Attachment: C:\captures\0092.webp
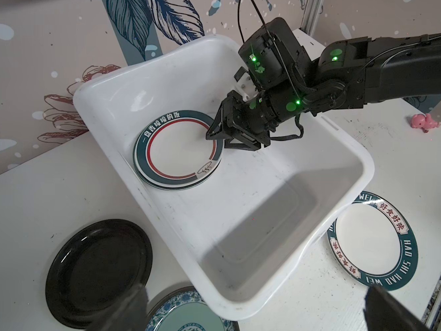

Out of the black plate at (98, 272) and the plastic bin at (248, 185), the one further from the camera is the plastic bin.
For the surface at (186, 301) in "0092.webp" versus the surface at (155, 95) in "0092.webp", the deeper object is the surface at (155, 95) in "0092.webp".
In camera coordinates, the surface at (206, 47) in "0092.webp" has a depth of 48.7 cm.
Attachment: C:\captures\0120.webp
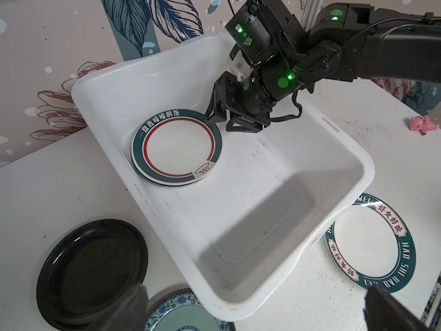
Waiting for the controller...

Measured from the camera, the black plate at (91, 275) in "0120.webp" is 38.7 cm away.
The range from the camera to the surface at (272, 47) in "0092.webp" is 27.6 cm.
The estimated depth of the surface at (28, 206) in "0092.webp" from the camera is 46.7 cm.
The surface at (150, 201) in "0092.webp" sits 30.7 cm from the camera.
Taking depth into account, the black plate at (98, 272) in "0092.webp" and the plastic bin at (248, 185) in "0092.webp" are 29.2 cm apart.
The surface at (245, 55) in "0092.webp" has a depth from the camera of 29.6 cm.
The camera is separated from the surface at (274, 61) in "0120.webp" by 29.6 cm.
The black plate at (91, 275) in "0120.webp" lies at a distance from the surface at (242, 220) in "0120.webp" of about 25.3 cm.
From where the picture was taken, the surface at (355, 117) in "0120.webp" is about 57.0 cm away.
